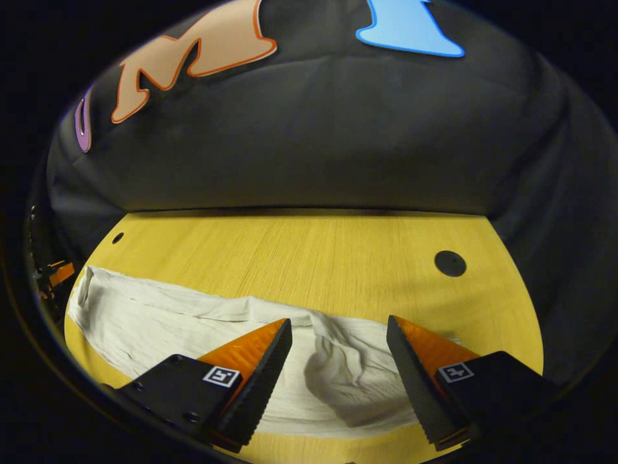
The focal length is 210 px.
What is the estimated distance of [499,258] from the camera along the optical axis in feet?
0.808

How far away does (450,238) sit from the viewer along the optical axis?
1.007 ft

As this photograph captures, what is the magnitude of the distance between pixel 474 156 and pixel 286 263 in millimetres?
369

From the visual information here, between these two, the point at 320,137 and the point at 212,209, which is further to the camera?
the point at 212,209

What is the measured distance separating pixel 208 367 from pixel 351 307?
0.205 metres

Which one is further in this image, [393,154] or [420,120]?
[393,154]

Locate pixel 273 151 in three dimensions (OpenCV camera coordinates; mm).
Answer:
(-57, -139, 291)

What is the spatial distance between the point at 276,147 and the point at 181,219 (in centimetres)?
33.9

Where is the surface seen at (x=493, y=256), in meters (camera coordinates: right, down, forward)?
(0.322, 0.048, 0.253)

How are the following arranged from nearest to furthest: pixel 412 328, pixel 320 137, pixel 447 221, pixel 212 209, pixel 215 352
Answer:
pixel 215 352 < pixel 412 328 < pixel 320 137 < pixel 447 221 < pixel 212 209

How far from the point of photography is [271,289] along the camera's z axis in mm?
277

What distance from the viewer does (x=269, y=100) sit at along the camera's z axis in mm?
228

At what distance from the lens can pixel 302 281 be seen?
282 millimetres

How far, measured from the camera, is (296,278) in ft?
0.944

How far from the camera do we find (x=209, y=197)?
0.374 metres

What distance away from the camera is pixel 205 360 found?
77 millimetres

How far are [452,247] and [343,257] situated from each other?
0.193m

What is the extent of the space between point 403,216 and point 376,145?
17.7cm

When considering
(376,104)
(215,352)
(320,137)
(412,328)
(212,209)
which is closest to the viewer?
(215,352)

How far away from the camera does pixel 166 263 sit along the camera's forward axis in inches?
13.17

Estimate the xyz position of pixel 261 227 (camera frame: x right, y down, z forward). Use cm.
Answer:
(-9.3, -0.9, 39.2)

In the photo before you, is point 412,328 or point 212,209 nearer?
point 412,328

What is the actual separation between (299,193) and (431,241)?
0.249 meters
